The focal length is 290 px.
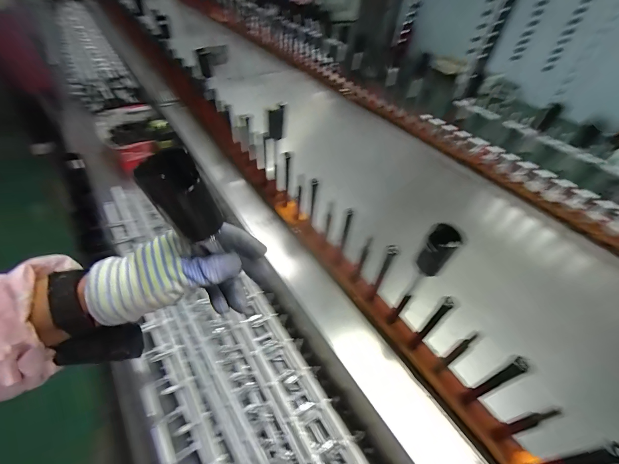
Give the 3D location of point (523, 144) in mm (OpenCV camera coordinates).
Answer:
(626, -255, 846)

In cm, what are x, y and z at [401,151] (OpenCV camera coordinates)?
(36.7, -32.0, 115.4)

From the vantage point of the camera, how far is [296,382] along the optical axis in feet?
1.894

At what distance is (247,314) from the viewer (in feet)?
2.229

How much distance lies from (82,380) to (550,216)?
5.312ft

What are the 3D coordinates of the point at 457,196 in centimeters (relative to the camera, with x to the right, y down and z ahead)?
(48.9, -11.8, 95.2)

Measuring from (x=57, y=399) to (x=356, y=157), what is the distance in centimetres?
142.7

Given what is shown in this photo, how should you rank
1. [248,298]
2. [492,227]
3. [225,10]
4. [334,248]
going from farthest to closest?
[225,10] > [492,227] > [248,298] > [334,248]

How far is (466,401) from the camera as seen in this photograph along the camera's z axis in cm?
43.1

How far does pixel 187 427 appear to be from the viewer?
481mm

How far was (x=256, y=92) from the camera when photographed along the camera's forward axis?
4.566 ft

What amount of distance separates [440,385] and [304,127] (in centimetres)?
120.3

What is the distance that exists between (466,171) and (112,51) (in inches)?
78.06

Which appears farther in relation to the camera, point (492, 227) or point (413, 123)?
point (413, 123)

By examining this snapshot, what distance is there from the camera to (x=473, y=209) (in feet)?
3.061

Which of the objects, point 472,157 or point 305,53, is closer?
point 472,157

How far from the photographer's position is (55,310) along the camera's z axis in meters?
0.247

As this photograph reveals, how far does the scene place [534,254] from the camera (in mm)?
857

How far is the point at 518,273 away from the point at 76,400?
154.0 centimetres

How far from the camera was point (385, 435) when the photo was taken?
50.7cm

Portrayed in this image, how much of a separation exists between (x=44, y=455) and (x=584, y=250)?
1766mm

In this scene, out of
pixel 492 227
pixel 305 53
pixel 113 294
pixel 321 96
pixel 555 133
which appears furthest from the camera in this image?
pixel 305 53

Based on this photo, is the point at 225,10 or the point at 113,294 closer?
the point at 113,294
